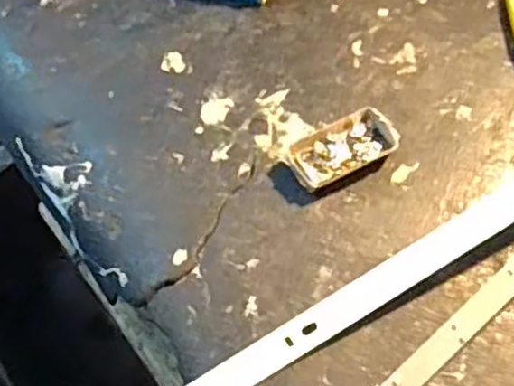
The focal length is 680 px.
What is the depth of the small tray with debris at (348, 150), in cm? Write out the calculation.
Opposite edges: (293, 174), (392, 123)
Physical span ≈ 5.2 cm
Apparent span = √((392 - 293)² + (174 - 123)²) = 111 px
Depth = focal length × physical span / apparent span = 680 × 5.2 / 111 = 31.9 cm
